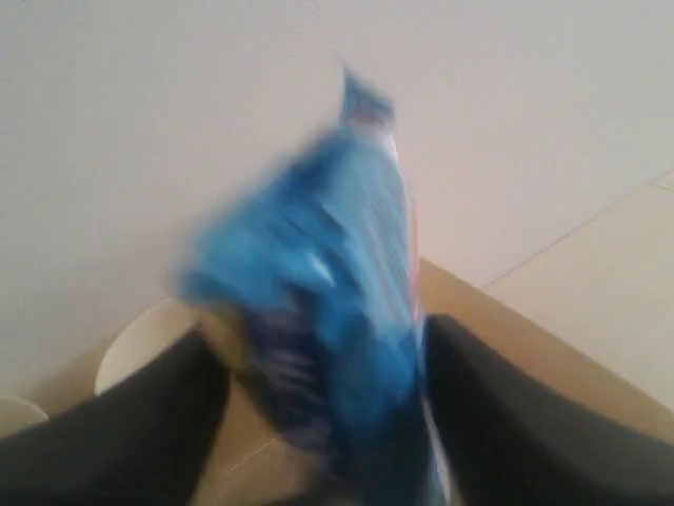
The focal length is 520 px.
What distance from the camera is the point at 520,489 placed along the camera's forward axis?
2.76 inches

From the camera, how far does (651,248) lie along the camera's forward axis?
1.709 ft

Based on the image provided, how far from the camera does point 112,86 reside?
0.232 m

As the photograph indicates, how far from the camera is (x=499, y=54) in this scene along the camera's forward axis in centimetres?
37.5

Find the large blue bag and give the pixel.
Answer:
(317, 264)

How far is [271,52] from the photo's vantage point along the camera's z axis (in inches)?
10.62

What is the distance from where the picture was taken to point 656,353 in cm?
41.1

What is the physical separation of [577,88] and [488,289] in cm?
19.6

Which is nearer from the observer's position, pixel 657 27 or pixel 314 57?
pixel 314 57

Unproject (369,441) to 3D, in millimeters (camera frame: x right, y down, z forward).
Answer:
(7, 41, 102)

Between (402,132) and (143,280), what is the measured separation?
0.192m

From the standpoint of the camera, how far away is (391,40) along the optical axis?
0.312 m

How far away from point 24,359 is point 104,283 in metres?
0.052

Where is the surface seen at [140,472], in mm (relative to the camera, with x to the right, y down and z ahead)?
(-25, 32, 68)

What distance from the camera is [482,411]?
0.086 m

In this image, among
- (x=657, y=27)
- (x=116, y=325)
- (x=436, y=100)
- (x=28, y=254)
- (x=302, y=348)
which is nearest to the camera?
(x=302, y=348)

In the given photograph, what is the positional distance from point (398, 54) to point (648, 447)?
289 millimetres

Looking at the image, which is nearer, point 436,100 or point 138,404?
point 138,404
